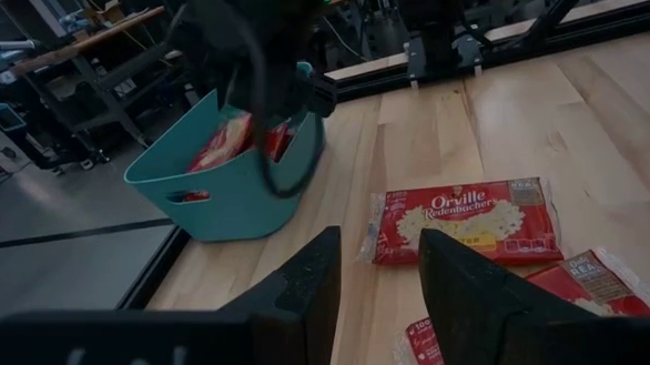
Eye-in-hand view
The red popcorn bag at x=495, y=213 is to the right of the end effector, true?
yes

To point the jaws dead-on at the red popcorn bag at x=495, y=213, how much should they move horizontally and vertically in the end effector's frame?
12.2 centimeters right, 8.6 centimeters down

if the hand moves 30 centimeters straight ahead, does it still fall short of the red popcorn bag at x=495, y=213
no

